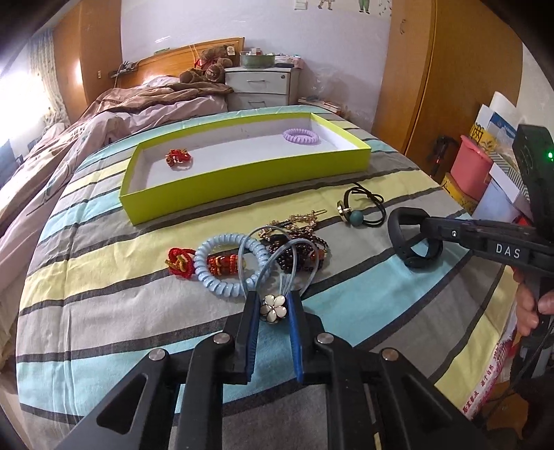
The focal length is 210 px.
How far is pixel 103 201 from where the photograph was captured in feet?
0.640

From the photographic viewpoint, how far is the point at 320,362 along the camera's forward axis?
0.218 feet

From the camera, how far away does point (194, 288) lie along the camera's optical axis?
0.443 ft

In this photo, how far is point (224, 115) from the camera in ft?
1.237

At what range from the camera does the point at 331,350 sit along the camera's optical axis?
0.068 m

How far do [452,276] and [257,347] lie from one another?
0.179 metres

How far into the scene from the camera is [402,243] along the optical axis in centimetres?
14.7

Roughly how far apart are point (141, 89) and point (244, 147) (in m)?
1.750

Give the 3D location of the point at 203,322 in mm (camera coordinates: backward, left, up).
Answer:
(-120, 44, -50)

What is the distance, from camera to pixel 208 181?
0.571 feet

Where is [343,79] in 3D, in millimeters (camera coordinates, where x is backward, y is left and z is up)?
(-1166, -504, 1194)

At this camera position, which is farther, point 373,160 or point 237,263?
point 373,160

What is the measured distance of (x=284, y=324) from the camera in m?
0.122

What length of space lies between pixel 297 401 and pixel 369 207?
0.603 ft

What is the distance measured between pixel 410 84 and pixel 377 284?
105.2 cm

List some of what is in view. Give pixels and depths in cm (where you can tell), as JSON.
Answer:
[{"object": "lime-green tray", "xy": [242, 183], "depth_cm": 19.2}, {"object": "grey-blue elastic hair tie", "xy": [274, 309]}, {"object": "rumpled duvet", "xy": [113, 117], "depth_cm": 48.6}, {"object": "teal bead", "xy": [356, 216], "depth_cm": 17.6}, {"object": "gold hairpin", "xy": [301, 220], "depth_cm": 18.0}, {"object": "purple coil", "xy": [300, 135], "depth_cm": 30.9}]

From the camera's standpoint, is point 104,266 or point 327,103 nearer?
point 104,266

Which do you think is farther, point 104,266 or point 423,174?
point 423,174
